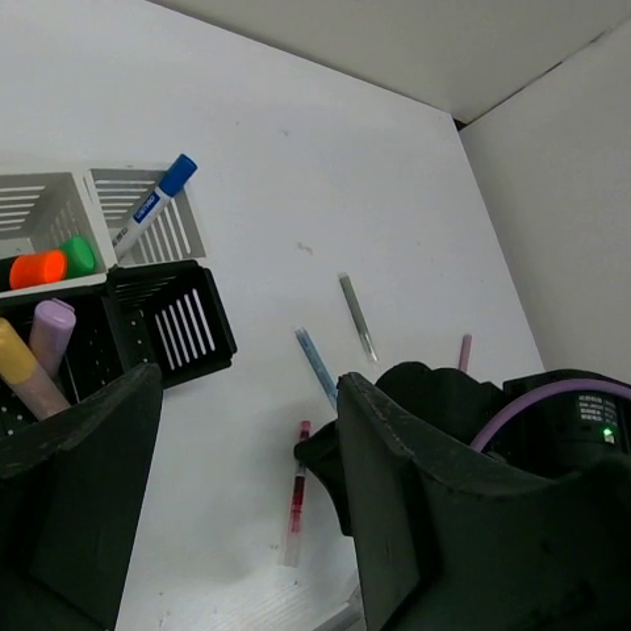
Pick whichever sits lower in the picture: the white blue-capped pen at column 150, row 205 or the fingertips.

The fingertips.

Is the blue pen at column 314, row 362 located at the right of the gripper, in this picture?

Yes.

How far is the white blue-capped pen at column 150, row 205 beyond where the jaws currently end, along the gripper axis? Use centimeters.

23.9 cm.

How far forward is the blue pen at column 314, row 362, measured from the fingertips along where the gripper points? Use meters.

0.250 m.

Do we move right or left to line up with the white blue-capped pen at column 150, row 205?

Left.

